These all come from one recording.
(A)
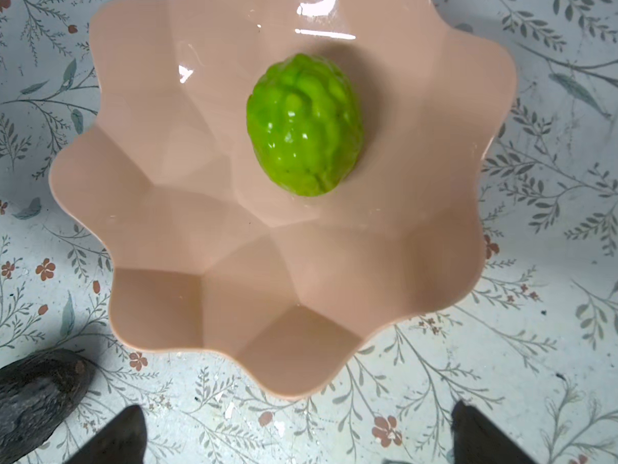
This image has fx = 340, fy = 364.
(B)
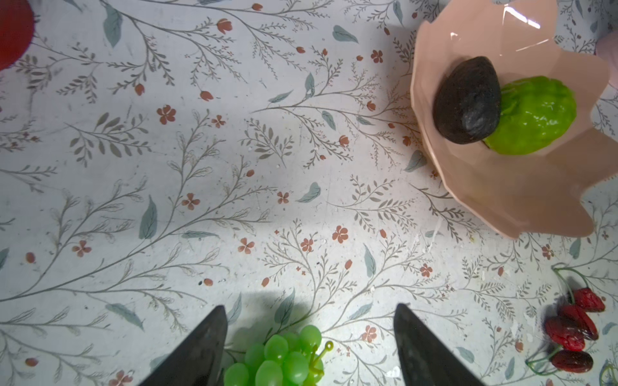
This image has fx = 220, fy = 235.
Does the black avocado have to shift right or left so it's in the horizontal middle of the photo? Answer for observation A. right
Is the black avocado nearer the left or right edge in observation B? right
